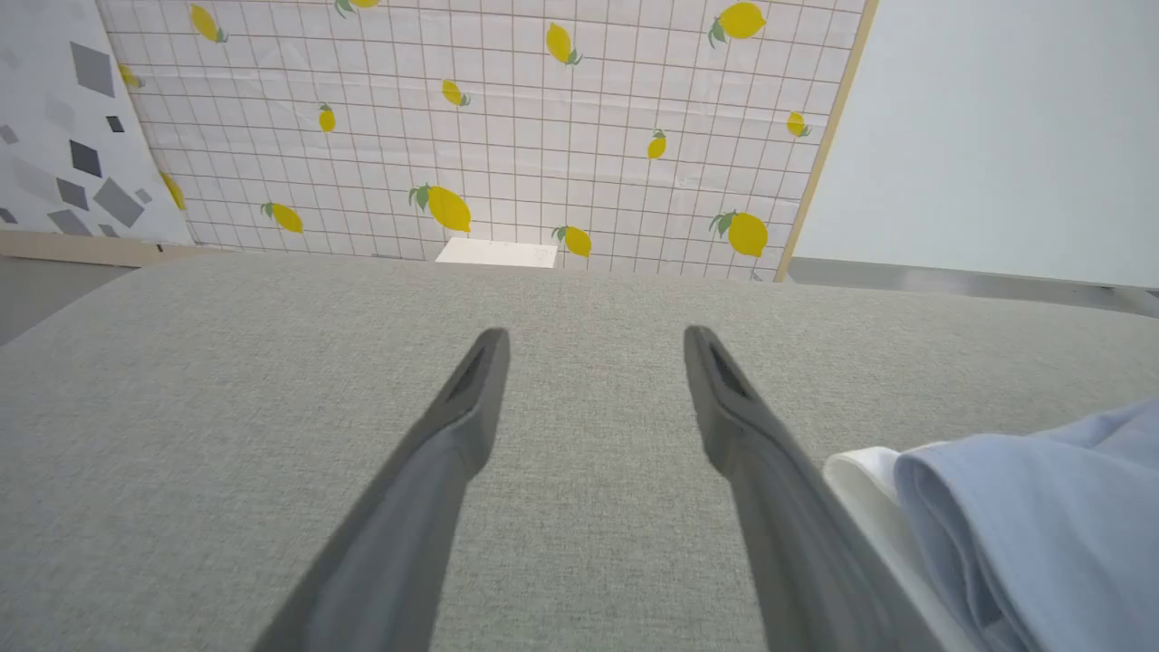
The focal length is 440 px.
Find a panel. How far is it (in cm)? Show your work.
Pixel: (508, 136)
Edge pixels: (148, 140), (823, 140)
Size in pixels = 823 - 148 = 675 px
True size: about 126.0 cm
Depth = focal length * true size / size in pixels = 440 * 126.0 / 675 = 82.1 cm
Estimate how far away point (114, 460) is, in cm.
19.5
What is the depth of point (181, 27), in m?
0.70
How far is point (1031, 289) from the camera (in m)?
1.11
